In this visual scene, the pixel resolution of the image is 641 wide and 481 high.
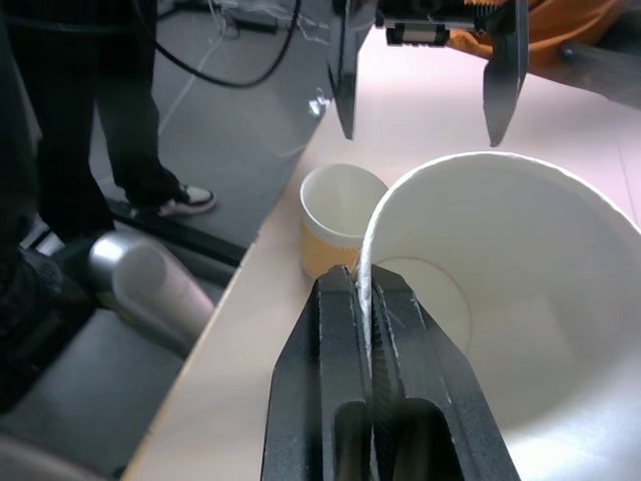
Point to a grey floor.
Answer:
(241,139)

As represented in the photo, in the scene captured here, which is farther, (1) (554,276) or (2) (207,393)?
(2) (207,393)

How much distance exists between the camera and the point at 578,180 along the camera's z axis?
0.097 meters

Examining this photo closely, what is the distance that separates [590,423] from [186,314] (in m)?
0.437

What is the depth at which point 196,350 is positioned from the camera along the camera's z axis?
0.305 m

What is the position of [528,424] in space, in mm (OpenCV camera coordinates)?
(60, 52, 110)

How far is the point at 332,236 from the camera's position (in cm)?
28.7

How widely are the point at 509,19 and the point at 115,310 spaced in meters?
0.424

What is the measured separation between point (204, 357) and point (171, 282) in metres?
0.177

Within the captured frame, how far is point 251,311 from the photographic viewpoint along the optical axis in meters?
0.329

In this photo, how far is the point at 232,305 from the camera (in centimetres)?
32.9

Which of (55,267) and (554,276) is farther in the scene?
(55,267)

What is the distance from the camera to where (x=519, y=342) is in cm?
12.7

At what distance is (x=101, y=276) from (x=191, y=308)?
114 millimetres

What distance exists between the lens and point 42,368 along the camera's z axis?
1.222 ft

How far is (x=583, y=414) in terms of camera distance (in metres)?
0.103

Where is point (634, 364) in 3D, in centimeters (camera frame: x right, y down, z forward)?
(8.0, 3.1, 9.8)

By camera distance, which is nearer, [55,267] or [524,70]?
[524,70]
